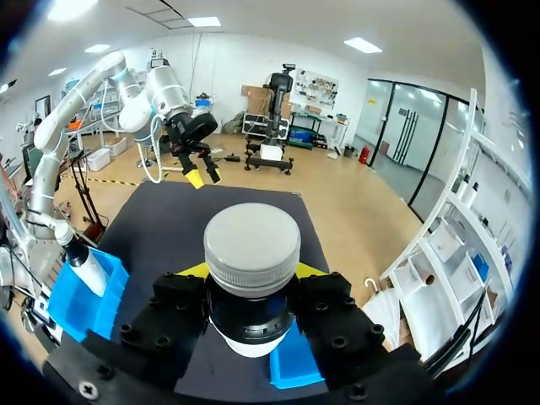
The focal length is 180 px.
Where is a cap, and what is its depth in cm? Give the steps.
Pixel: (251, 240)
Edges: (205, 250), (299, 250)
Size in the image = 299 - 205 = 94 px
True size ≈ 4.2 cm
Depth = focal length × true size / size in the image = 180 × 4.2 / 94 = 8.0 cm
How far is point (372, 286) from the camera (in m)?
1.20
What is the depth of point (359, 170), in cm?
327.4
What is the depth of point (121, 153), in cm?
231.4
